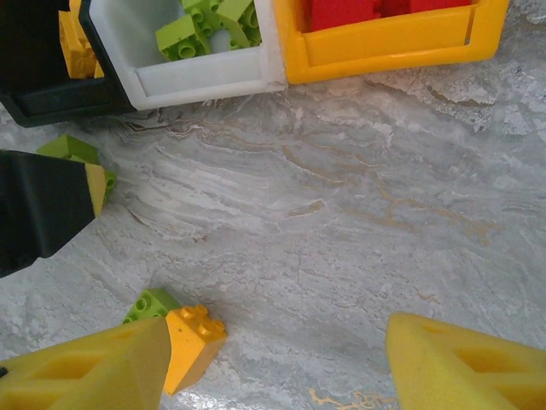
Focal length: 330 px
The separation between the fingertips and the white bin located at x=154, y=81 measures 20.7 centimeters.
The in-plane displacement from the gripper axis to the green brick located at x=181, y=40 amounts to 7.0 centimeters to the left and 7.8 centimeters up.
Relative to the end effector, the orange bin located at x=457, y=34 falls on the right.
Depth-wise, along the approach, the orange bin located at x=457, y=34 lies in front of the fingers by 13.3 centimeters.
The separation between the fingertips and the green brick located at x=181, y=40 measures 23.4 centimeters.
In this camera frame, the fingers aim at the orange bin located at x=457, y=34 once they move up.
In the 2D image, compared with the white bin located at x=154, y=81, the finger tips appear lower.
